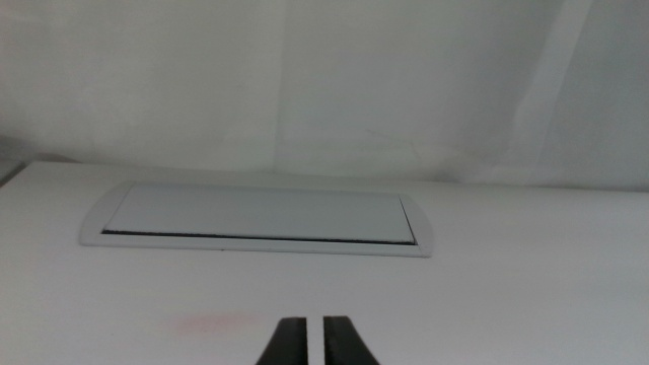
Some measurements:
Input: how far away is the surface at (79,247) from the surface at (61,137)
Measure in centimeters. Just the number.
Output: 18.8
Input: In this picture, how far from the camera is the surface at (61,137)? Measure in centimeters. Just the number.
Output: 51.9
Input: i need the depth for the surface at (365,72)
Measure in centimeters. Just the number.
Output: 48.4
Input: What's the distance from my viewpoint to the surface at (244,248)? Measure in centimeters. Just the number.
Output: 40.5
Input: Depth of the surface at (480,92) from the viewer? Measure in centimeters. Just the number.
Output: 51.2
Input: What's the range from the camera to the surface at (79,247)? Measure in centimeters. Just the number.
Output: 39.4
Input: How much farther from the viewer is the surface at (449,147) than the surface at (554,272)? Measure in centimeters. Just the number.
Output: 14.5
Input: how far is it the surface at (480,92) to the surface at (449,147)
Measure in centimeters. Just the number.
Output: 7.4
